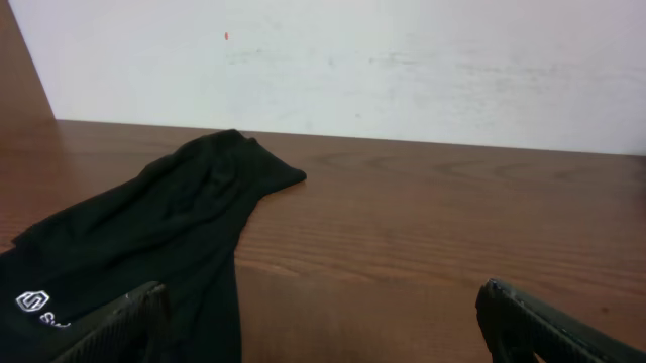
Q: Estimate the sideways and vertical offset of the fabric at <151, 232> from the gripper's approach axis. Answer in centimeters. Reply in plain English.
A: The alignment correction needed for the fabric at <151, 232> in the gripper's own frame is 17.4 centimeters left and 11.7 centimeters down.
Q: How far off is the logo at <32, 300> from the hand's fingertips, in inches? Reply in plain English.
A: The Euclidean distance from the gripper fingertips to the logo at <32, 300> is 10.5 inches.
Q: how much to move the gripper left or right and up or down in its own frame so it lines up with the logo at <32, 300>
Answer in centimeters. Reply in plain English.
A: Aligning the claw with the logo at <32, 300> in the gripper frame takes 21.6 centimeters left and 11.3 centimeters down.
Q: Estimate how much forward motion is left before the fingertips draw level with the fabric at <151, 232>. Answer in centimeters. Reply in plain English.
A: The gripper's remaining advance to be level with the fabric at <151, 232> is 20.0 centimeters.
